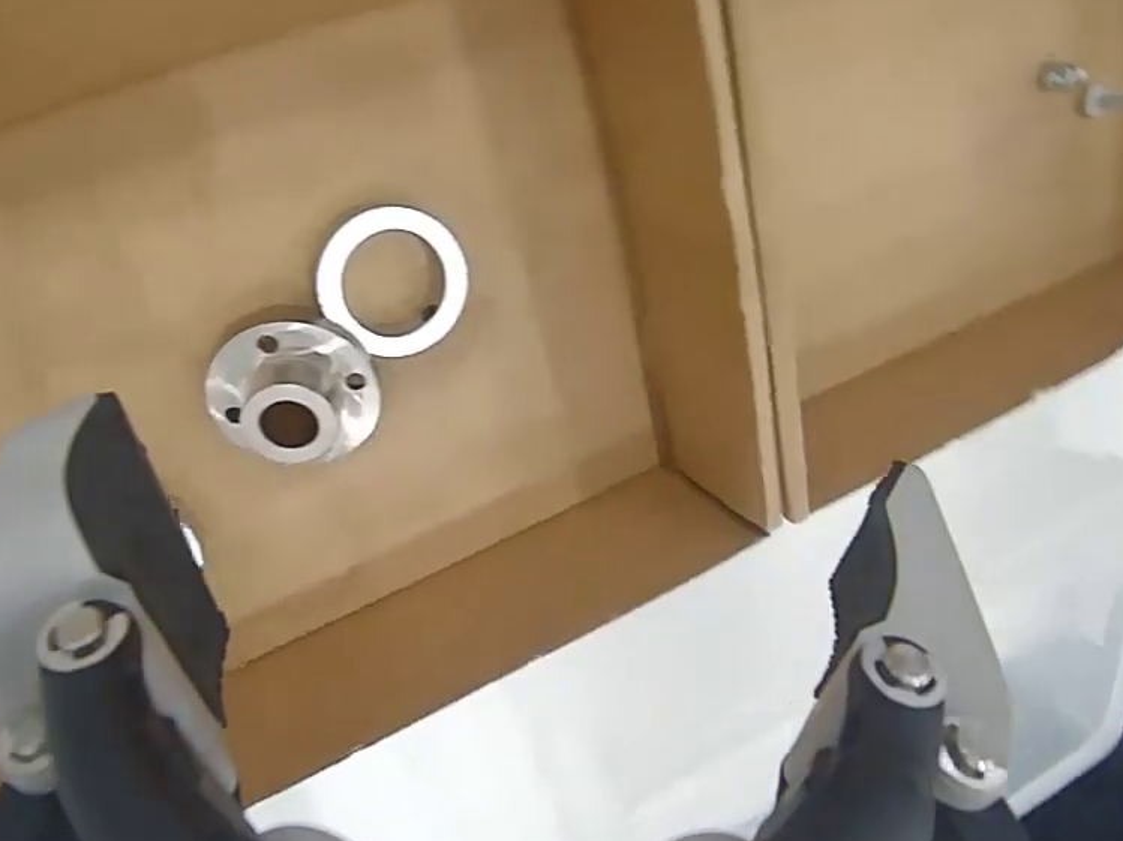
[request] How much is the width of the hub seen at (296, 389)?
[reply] About 55 millimeters
